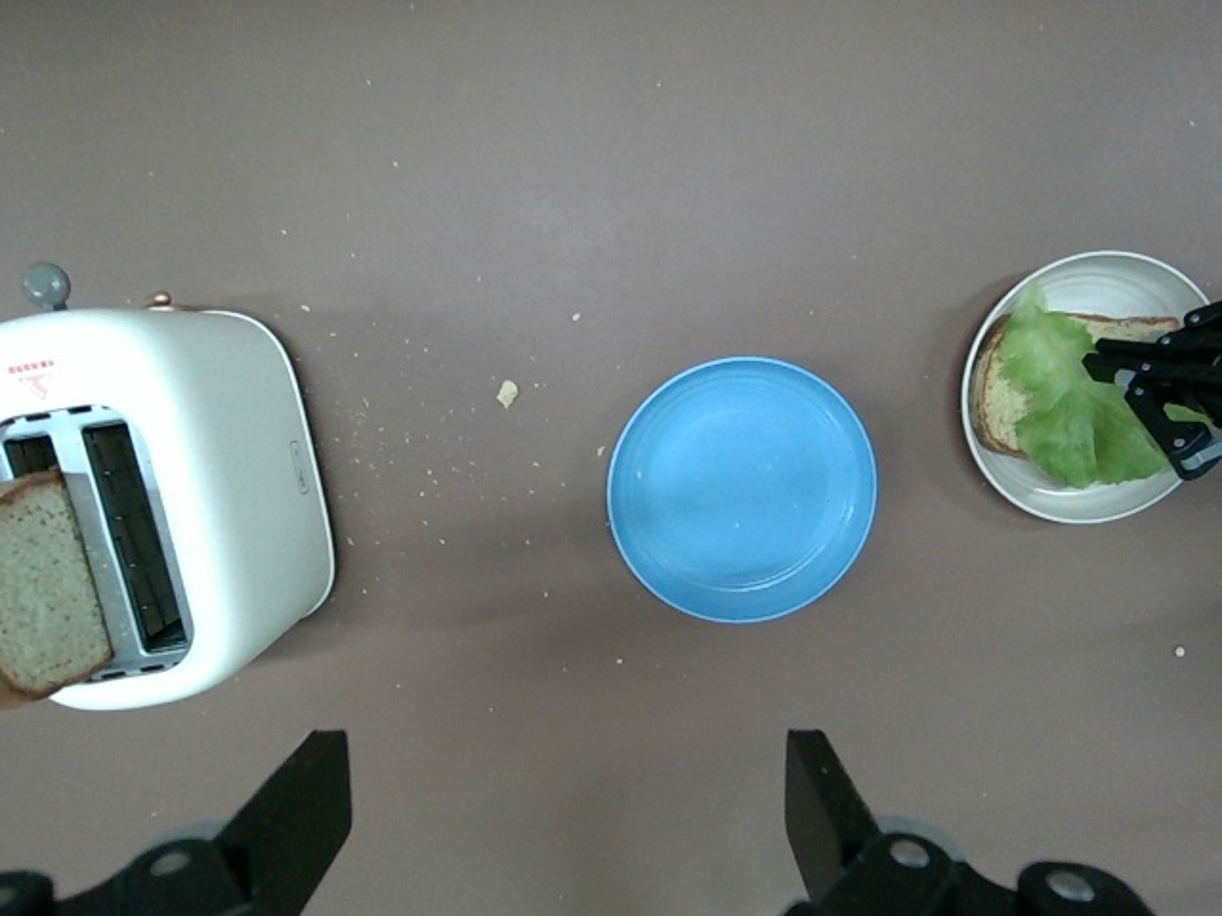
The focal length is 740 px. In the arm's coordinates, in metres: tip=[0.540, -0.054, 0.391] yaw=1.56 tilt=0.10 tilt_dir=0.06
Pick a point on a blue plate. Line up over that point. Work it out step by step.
Blue plate: at (745, 478)
Where the gripper would land: (599, 449)
Offset right in the image ≈ 0.109 m
Offset up in the image ≈ -0.023 m
Image right, in the arm's axes = (cos(yaw), sin(yaw)) = (cos(1.56), sin(1.56)) = (0.011, 1.000)
Image up, in the arm's axes = (-sin(yaw), cos(yaw)) = (-1.000, 0.011)
Move = offset right * image right + offset up * image up = 0.109 * (0.011, 1.000) + (-0.023) * (-1.000, 0.011) = (0.024, 0.109) m
New position = tip + move = (0.540, -0.054) + (0.024, 0.109) = (0.564, 0.055) m
Length of the move = sqrt(0.024^2 + 0.109^2) = 0.112 m
Lined up before the move (within 0.02 m)? 0.112 >= 0.02, so no
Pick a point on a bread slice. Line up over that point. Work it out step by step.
Bread slice: at (52, 624)
Where the gripper would land: (599, 449)
Offset right in the image ≈ -0.277 m
Offset up in the image ≈ -0.053 m
Image right, in the arm's axes = (cos(yaw), sin(yaw)) = (cos(1.56), sin(1.56)) = (0.011, 1.000)
Image up, in the arm's axes = (-sin(yaw), cos(yaw)) = (-1.000, 0.011)
Move = offset right * image right + offset up * image up = -0.277 * (0.011, 1.000) + (-0.053) * (-1.000, 0.011) = (0.050, -0.278) m
New position = tip + move = (0.540, -0.054) + (0.050, -0.278) = (0.590, -0.332) m
Length of the move = sqrt(0.050^2 + (-0.278)^2) = 0.282 m
Lined up before the move (within 0.02 m)? 0.282 >= 0.02, so no
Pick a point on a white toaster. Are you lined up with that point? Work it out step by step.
White toaster: at (167, 411)
Where the gripper would land: (599, 449)
Offset right in the image ≈ -0.227 m
Offset up in the image ≈ 0.052 m
Image right, in the arm's axes = (cos(yaw), sin(yaw)) = (cos(1.56), sin(1.56)) = (0.011, 1.000)
Image up, in the arm's axes = (-sin(yaw), cos(yaw)) = (-1.000, 0.011)
Move = offset right * image right + offset up * image up = -0.227 * (0.011, 1.000) + 0.052 * (-1.000, 0.011) = (-0.054, -0.226) m
New position = tip + move = (0.540, -0.054) + (-0.054, -0.226) = (0.486, -0.280) m
Length of the move = sqrt((-0.054)^2 + (-0.226)^2) = 0.232 m
Lined up (within 0.02 m)? 0.232 >= 0.02, so no
